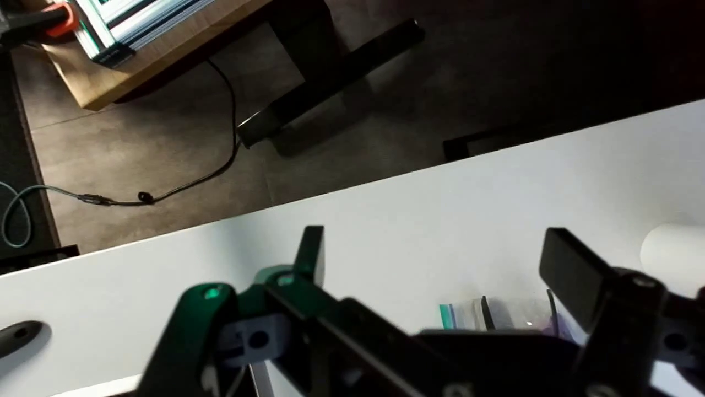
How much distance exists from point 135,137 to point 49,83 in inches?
14.19

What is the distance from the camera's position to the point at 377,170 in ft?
4.603

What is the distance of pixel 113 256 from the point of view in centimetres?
48.5

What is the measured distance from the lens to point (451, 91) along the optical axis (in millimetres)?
1381

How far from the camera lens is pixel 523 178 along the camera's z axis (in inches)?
18.08

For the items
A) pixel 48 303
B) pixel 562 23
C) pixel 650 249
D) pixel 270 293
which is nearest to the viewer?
pixel 270 293

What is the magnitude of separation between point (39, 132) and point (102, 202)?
0.336m

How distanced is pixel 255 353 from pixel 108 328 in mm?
472

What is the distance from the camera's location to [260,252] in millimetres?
475

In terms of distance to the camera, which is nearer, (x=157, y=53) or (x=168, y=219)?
(x=157, y=53)

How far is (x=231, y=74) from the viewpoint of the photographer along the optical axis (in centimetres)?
140.3

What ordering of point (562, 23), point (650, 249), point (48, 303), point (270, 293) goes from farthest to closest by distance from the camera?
point (562, 23)
point (48, 303)
point (650, 249)
point (270, 293)

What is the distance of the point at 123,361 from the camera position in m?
0.487

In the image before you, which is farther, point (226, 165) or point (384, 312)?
point (226, 165)

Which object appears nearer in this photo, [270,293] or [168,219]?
[270,293]

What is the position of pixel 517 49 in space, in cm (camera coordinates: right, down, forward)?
(54.9, -50.8, 136.8)

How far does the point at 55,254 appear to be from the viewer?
4.698 feet

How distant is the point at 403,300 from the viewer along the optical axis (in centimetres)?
46.7

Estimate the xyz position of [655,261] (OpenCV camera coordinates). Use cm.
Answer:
(32.2, 6.6, 43.4)

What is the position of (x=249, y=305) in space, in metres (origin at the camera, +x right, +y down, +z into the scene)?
(-0.029, 0.029, 0.112)

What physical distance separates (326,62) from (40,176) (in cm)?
119.5

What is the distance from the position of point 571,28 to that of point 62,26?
4.726 feet

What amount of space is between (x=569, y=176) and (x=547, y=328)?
0.574 feet
